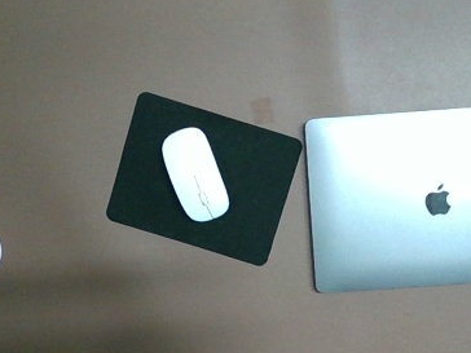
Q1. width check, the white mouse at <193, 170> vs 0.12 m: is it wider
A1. no

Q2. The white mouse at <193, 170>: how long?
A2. 0.109 m

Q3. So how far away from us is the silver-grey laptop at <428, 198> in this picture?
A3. 0.603 m

